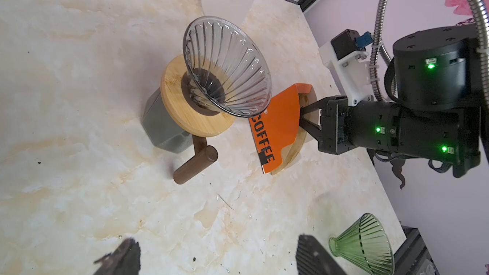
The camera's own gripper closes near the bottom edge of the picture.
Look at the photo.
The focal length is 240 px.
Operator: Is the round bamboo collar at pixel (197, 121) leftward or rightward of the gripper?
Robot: Left
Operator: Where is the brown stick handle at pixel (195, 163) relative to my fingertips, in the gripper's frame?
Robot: Left by 0.9 inches, down by 3.5 inches, forward by 6.7 inches
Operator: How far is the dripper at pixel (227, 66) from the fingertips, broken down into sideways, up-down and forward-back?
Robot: Right by 0.6 inches, up by 0.2 inches, forward by 8.7 inches
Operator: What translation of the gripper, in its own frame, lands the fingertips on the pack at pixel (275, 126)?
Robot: Right by 4.2 inches, down by 4.7 inches, forward by 12.0 inches
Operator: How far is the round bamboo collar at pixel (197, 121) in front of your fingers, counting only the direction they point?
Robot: 6.9 inches
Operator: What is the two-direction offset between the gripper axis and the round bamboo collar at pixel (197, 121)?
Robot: Left by 0.7 inches, down by 1.5 inches
